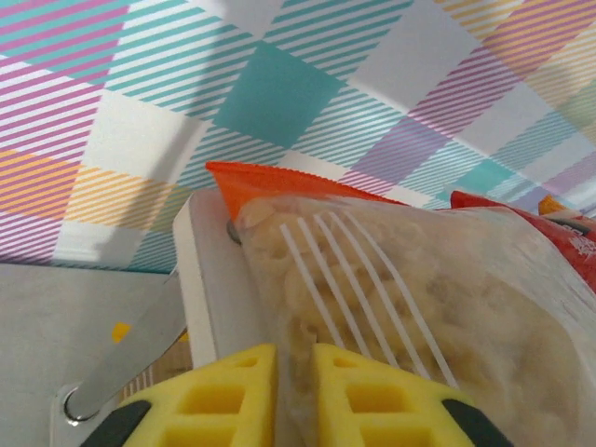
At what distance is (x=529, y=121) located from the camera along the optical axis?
1.409 feet

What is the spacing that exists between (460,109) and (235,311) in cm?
36.3

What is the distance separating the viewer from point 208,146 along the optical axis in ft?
1.131

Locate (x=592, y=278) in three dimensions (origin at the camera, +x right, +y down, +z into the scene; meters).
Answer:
(0.170, 0.031, 0.205)

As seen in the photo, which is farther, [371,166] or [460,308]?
[371,166]

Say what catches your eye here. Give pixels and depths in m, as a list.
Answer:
- orange bag (279, 187): 0.153 m

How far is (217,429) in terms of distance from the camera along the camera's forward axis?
5.7 cm

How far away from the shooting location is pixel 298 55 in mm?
287

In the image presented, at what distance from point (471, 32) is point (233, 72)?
20.3 cm

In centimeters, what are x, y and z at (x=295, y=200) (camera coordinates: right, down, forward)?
(0.1, -0.9, 14.2)

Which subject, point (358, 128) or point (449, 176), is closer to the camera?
point (358, 128)

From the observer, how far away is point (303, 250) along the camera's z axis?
123 millimetres

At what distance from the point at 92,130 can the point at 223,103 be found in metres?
0.110

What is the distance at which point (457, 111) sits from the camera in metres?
0.385

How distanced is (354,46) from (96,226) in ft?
1.055

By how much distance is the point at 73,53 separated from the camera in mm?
245

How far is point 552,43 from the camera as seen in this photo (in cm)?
33.7

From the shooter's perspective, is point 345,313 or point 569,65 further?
point 569,65
